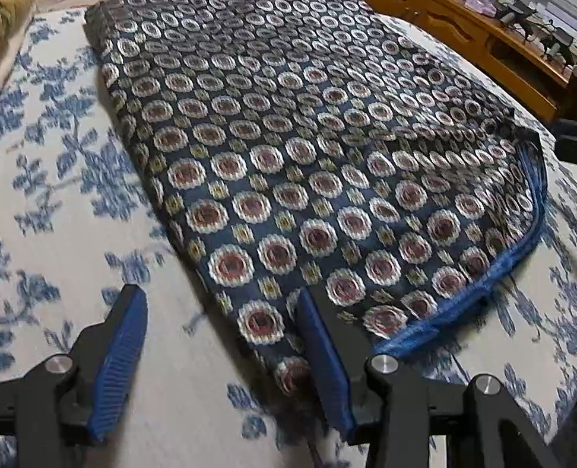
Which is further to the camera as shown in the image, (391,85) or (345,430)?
(391,85)

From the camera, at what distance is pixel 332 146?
0.628 feet

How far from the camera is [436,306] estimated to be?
0.14m

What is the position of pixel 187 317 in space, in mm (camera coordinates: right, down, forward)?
(-36, 31, 127)

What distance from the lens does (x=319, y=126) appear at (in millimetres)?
204

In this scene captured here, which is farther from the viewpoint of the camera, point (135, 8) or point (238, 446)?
point (135, 8)

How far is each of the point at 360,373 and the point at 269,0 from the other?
34.2 centimetres

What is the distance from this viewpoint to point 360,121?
0.22 metres

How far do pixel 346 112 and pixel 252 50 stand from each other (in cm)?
8.9

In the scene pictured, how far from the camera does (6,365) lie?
0.303 ft

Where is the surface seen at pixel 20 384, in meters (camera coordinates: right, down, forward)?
(-0.056, 0.035, 0.059)

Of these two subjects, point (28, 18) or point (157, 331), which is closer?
point (157, 331)

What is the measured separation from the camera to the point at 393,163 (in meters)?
0.19

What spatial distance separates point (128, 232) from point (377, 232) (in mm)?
107

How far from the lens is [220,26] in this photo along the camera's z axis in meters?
0.26

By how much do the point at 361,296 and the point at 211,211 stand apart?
0.07 metres

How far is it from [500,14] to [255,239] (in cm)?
166.6

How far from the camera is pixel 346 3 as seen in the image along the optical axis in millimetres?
328

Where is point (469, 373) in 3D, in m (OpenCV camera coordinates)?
(0.086, 0.065, 0.145)

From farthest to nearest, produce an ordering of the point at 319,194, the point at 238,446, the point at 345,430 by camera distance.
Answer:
the point at 319,194, the point at 238,446, the point at 345,430

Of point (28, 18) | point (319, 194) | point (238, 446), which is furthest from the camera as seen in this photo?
point (28, 18)

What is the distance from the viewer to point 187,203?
146 mm

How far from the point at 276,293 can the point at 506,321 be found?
5.25 inches
